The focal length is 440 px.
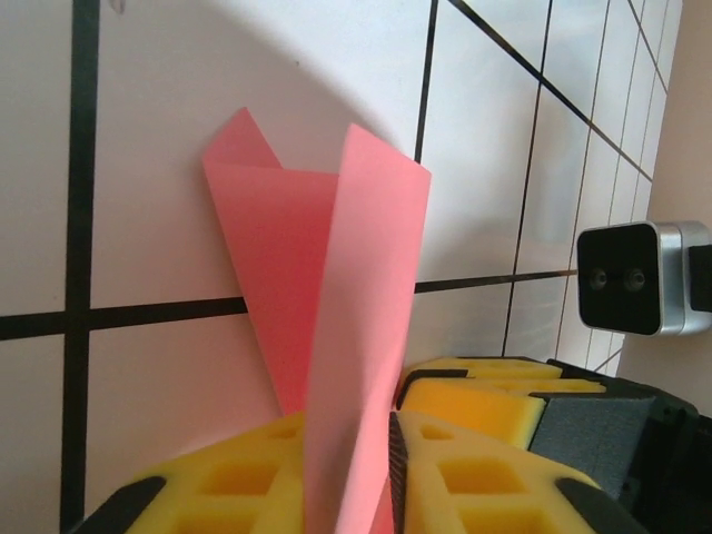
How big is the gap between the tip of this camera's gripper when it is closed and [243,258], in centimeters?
4.6

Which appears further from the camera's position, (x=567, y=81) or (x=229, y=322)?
(x=567, y=81)

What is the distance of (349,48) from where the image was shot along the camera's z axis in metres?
0.116

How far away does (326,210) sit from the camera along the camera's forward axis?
0.370 feet

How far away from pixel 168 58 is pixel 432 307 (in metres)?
0.121

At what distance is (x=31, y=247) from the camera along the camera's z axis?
0.070 metres

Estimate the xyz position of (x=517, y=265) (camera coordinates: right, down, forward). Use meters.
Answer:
(0.086, -0.002, 0.229)

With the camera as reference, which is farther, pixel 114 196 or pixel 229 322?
pixel 229 322

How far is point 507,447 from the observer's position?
0.240 feet

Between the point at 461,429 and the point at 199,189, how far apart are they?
0.227ft

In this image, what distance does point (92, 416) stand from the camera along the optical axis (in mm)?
81

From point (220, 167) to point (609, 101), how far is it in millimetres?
328

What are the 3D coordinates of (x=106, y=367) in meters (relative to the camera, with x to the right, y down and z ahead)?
(-0.046, 0.018, 0.081)

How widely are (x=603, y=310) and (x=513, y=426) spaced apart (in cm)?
8.7

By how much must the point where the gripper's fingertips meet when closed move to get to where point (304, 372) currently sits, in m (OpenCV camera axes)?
(-0.014, -0.007, 0.022)

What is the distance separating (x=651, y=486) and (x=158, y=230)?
15.7 centimetres

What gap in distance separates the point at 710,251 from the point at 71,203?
0.181 m

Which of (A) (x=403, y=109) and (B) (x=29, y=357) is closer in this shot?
(B) (x=29, y=357)

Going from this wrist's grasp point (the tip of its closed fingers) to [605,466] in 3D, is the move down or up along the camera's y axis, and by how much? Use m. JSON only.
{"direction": "down", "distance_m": 0.022}

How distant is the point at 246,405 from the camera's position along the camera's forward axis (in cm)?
10.8

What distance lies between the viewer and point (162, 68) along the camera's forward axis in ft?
0.266

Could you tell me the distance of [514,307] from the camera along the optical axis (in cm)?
23.4

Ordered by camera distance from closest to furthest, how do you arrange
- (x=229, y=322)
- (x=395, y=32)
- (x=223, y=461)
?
(x=223, y=461), (x=229, y=322), (x=395, y=32)

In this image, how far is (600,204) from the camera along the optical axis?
0.343 metres

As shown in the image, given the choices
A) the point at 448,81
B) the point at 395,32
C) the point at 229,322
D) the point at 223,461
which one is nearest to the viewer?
the point at 223,461

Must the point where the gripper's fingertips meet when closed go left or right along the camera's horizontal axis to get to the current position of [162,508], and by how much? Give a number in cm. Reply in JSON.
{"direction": "left", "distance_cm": 2.6}

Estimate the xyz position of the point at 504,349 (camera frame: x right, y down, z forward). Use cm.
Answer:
(8.0, 4.2, 23.2)
